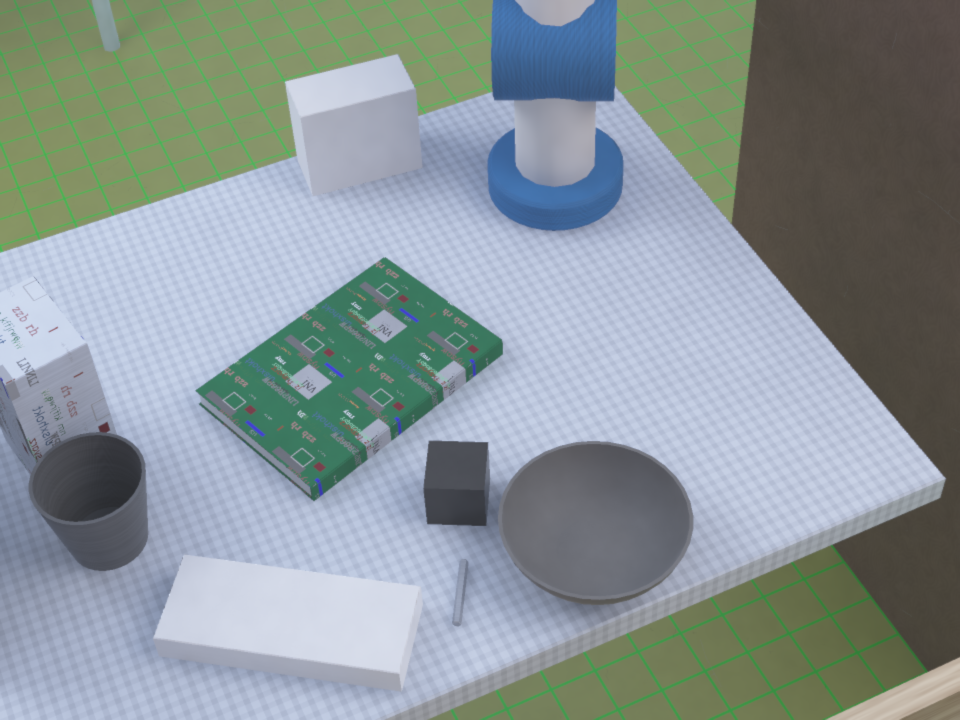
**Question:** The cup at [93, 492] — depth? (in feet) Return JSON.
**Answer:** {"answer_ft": 4.3}

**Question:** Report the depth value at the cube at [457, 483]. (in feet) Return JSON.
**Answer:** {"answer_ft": 4.1}

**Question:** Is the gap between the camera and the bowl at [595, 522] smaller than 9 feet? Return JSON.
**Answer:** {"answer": true}

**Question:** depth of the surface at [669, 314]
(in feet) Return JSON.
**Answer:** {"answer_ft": 4.7}

